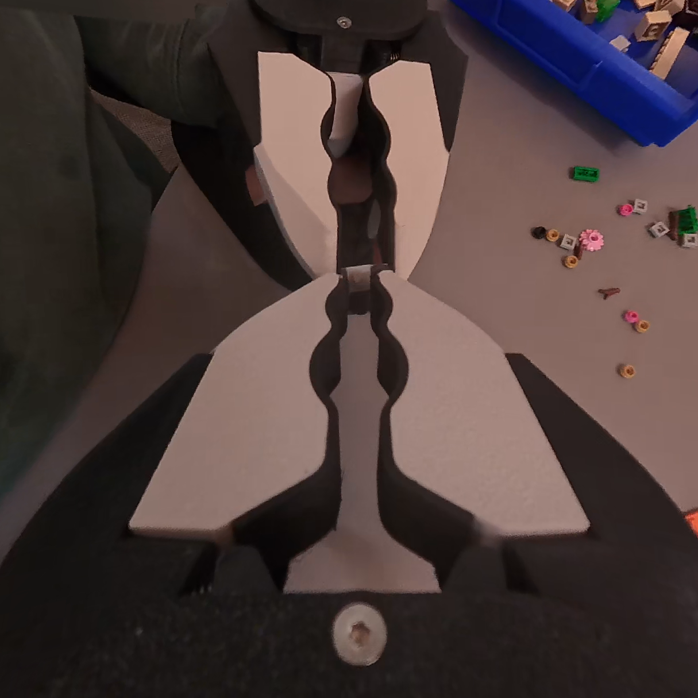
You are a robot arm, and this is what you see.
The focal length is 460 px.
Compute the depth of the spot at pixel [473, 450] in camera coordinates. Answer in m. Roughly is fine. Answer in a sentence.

The distance from the camera to the spot at pixel [473, 450] is 0.08 meters.

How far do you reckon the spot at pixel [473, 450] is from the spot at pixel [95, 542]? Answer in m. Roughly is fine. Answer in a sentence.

The Euclidean distance from the spot at pixel [473, 450] to the spot at pixel [95, 542] measures 0.06 meters.

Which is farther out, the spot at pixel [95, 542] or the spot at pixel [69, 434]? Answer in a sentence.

For the spot at pixel [95, 542] versus the spot at pixel [69, 434], the deeper object is the spot at pixel [69, 434].

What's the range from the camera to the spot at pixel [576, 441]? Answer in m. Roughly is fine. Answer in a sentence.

Along the camera's viewing axis, the spot at pixel [576, 441] is 0.08 meters out.

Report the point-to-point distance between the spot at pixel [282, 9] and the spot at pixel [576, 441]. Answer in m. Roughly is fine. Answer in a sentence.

The actual distance between the spot at pixel [282, 9] and the spot at pixel [576, 441] is close to 0.18 meters.

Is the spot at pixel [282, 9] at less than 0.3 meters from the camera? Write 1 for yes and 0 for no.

1

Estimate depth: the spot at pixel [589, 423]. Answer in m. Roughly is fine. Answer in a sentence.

The z-distance from the camera to the spot at pixel [589, 423] is 0.08 meters.

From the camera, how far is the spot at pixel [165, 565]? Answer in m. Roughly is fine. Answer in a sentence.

The spot at pixel [165, 565] has a depth from the camera of 0.06 meters.

